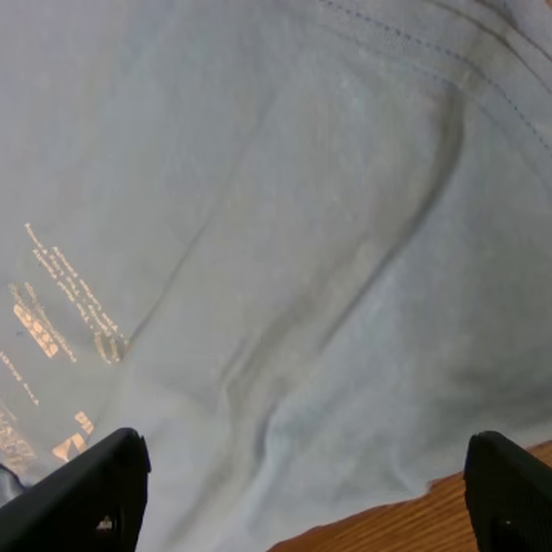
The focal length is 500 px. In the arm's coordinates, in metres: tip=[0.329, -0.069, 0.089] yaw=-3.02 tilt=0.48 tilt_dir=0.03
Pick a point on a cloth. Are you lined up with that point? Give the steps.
Cloth: pixel (318, 236)
Where the gripper would land: (436, 280)
Error right in the image ≈ -0.047 m
Error up in the image ≈ 0.009 m
Image right, in the arm's axes = (cos(yaw), sin(yaw)) = (cos(-3.02), sin(-3.02)) = (-0.993, -0.121)
Image up, in the arm's axes = (-sin(yaw), cos(yaw)) = (0.121, -0.993)
Move = error right × image right + error up × image up = -0.047 × (-0.993, -0.121) + 0.009 × (0.121, -0.993) = (0.048, -0.003) m
New position = tip + move = (0.329, -0.069) + (0.048, -0.003) = (0.377, -0.072) m
Distance to move = √(0.048² + (-0.003)²) = 0.048 m
Lined up (within 0.02 m)? 0.048 ≥ 0.02, so no
